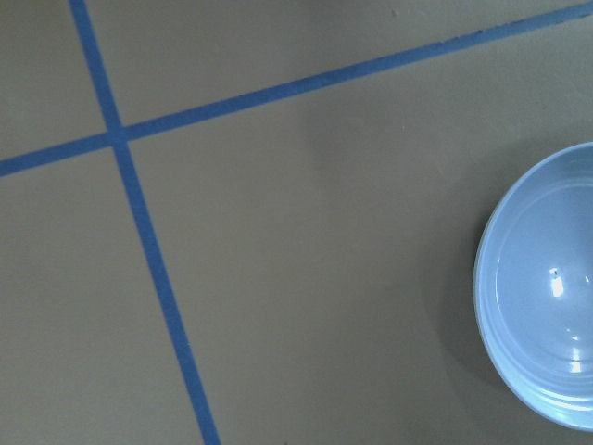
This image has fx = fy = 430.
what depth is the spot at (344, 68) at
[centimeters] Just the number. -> 27.9
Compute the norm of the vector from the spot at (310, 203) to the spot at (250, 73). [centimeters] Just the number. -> 9.0
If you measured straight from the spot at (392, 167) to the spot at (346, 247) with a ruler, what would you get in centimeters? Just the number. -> 6.1
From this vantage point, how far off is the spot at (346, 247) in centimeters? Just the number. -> 28.0
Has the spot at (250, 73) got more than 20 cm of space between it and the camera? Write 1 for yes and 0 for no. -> 1
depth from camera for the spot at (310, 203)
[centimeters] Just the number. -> 27.6
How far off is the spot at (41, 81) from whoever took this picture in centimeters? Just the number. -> 25.3
